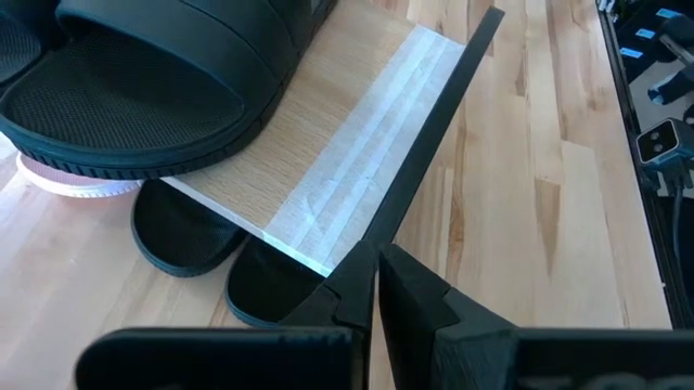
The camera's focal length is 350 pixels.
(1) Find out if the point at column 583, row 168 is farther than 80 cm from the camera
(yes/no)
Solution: No
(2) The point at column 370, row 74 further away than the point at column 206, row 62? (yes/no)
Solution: Yes
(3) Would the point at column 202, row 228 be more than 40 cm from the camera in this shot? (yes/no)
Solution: No
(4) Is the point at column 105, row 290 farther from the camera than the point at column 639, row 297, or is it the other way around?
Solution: The point at column 639, row 297
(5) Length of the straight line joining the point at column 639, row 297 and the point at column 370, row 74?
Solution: 34.5 cm
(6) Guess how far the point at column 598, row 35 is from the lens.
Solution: 54.6 cm
